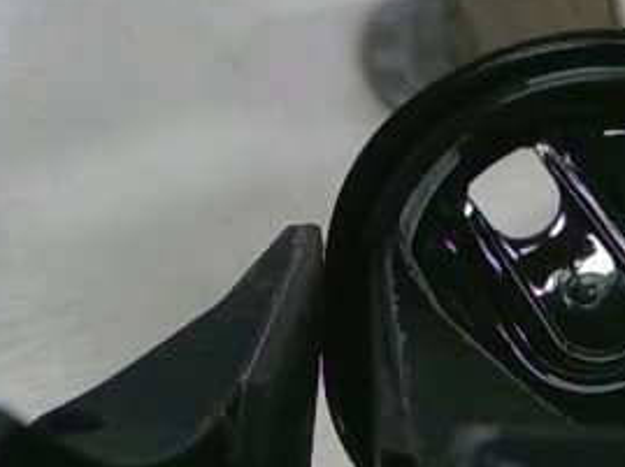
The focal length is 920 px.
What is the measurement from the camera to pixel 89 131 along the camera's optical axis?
1.196ft

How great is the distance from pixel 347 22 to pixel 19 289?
7.09 inches

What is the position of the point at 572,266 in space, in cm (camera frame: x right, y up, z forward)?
(4.4, -0.5, 15.2)

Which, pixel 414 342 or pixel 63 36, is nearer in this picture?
pixel 414 342

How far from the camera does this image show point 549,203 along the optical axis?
0.155 meters

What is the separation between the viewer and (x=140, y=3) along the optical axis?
36.9 cm

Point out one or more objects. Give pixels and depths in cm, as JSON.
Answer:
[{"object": "lidless dark paper cup", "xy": [496, 10], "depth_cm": 35.9}]

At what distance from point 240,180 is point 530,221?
25.0 cm

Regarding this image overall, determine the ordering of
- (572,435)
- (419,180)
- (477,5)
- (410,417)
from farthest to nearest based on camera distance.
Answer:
(477,5)
(419,180)
(410,417)
(572,435)

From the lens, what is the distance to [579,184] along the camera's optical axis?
0.150 m

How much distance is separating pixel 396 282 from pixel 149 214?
272 mm

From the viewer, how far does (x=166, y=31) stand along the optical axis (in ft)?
1.229

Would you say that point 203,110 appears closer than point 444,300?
No

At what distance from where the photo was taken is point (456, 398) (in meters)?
0.082

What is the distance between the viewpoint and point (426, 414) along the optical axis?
78 mm

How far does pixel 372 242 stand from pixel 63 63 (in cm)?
24.9

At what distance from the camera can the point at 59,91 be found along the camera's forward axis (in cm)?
35.8

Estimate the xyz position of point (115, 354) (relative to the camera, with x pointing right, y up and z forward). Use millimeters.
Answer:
(-78, -47, 377)
